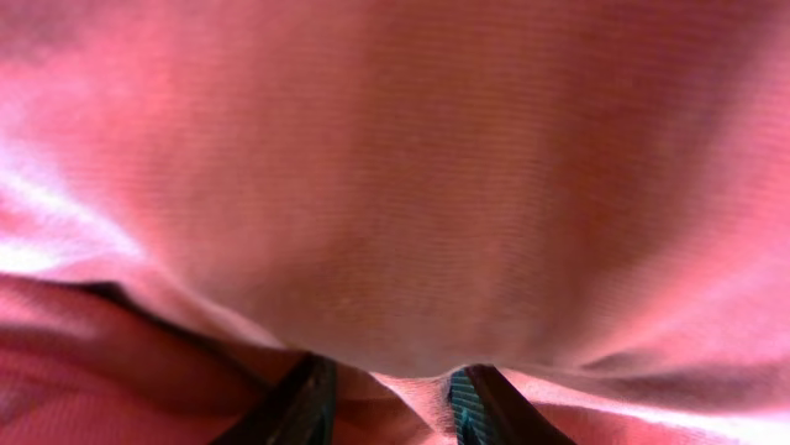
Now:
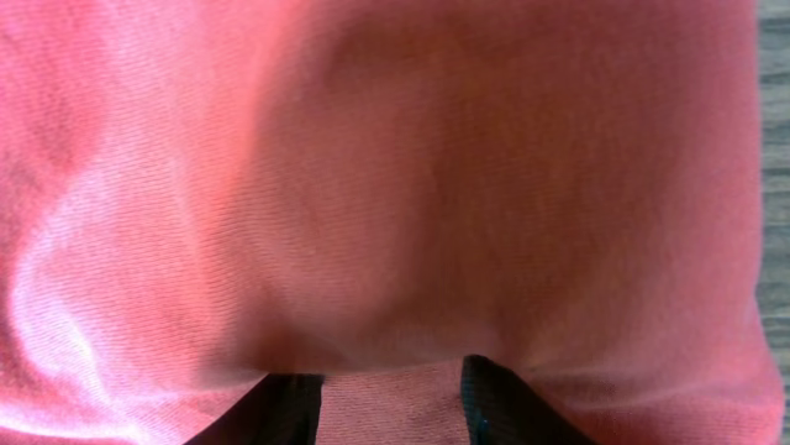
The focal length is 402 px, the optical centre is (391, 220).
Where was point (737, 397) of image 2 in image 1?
out of view
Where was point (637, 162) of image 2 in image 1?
out of view
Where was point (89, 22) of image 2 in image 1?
out of view
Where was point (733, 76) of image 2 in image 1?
out of view
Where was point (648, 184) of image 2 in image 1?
out of view
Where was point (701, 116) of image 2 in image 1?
out of view
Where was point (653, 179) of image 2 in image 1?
out of view
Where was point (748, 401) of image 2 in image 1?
out of view
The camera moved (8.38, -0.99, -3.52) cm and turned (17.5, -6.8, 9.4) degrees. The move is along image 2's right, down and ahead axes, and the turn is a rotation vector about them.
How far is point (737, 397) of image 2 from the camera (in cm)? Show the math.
Same point in image 1: out of view, so can't triangulate
Depth by eye: about 9.1 cm
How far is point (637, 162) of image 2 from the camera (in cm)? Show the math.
Same point in image 1: out of view, so can't triangulate
Depth by eye: about 7.6 cm
